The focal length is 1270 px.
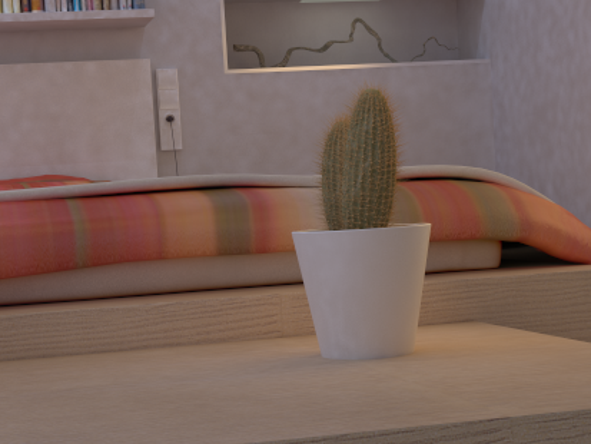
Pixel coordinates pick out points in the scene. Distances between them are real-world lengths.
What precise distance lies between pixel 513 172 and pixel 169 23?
53.7 inches

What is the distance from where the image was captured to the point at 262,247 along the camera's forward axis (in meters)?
1.62

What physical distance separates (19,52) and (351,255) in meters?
3.37

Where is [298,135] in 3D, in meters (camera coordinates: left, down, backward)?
(-0.01, -0.31, -4.68)

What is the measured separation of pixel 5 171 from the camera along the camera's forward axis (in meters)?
4.30

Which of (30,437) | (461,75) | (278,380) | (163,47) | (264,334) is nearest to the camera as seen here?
(30,437)

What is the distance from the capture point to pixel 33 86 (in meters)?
4.33

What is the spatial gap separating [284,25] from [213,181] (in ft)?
10.9

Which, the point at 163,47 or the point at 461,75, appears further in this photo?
the point at 461,75

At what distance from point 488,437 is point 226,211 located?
77 centimetres

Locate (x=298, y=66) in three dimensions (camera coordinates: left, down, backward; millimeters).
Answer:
(-8, -601, -4987)

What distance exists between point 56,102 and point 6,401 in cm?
332

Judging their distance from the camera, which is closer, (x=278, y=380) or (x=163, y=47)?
(x=278, y=380)

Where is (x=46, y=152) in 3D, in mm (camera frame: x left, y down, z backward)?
(856, -238, -4336)

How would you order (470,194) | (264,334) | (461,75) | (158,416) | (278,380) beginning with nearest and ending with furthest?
(158,416)
(278,380)
(264,334)
(470,194)
(461,75)

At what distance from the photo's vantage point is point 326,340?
4.26ft

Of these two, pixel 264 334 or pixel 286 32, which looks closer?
pixel 264 334

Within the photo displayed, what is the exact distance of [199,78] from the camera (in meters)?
4.58

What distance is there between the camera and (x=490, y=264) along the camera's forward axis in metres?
1.75

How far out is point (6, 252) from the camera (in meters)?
1.52

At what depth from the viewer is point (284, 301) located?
1.53 m

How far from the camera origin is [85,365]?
135cm

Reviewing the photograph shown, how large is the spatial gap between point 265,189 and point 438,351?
490mm
